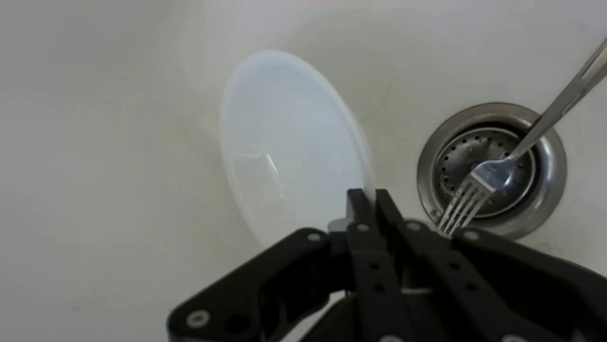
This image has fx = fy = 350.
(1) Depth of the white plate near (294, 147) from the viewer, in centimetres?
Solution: 19.9
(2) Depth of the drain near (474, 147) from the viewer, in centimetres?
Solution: 27.1
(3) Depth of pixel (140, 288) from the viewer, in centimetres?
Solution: 30.0
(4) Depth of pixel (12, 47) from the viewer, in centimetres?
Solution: 28.0
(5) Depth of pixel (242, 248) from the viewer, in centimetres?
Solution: 28.6
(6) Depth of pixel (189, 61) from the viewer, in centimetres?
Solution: 26.9
